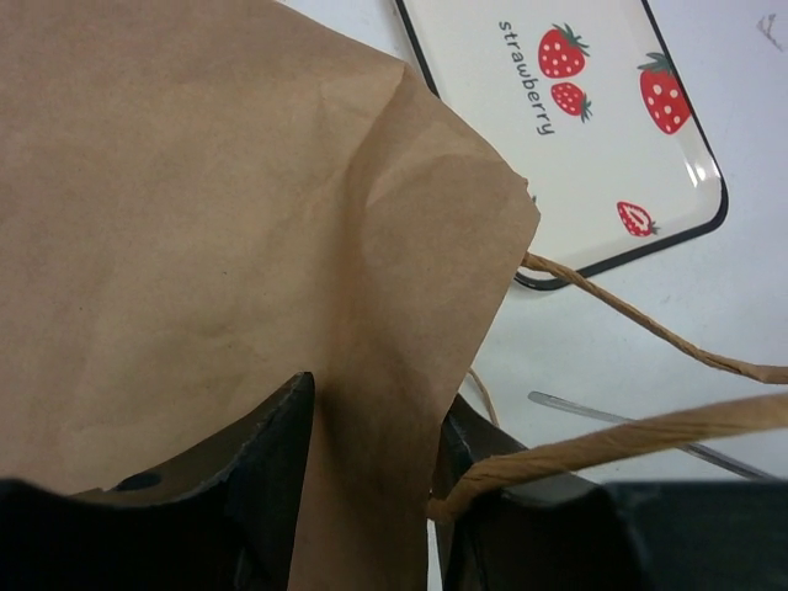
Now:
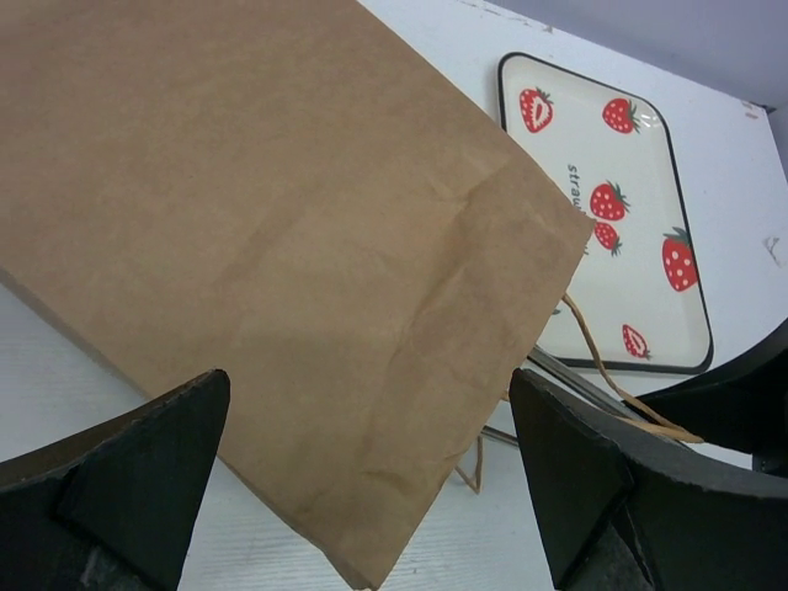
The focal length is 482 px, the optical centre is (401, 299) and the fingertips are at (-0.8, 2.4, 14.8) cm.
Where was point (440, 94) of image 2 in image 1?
[261, 21]
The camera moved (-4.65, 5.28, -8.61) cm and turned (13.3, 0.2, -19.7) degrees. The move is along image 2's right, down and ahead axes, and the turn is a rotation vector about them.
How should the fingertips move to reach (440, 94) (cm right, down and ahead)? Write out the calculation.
In image 1: (261, 21)
Lens distortion: small
With the camera's turn undone = (261, 21) rotated by (-13.3, -0.2, 19.7) degrees = (347, 126)
Shift in x = 347 - 440 = -93 px
Pixels from centre = 347 - 401 = -54 px
Depth = (focal length * move right - pixels from centre * move ahead) / shift = (482 * (-4.65) - (-54) * (-8.61)) / (-93) = (-2241.3 - 464.94) / (-93) = -2706.24 / (-93) = 29.1 cm
Right of the camera = (x - centre x) * depth / focal length = (440 - 401) * 29.1 / 482 = 2.4 cm
Down from the camera = (y - centre y) * depth / focal length = (94 - 299) * 29.1 / 482 = -12.4 cm
Offset = (right, down, depth) - fingertips = (2.4, -12.4, 29.1) - (-0.8, 2.4, 14.8) = (3.2, -14.8, 14.3) cm
If I closed now, would that point be between the fingertips? no
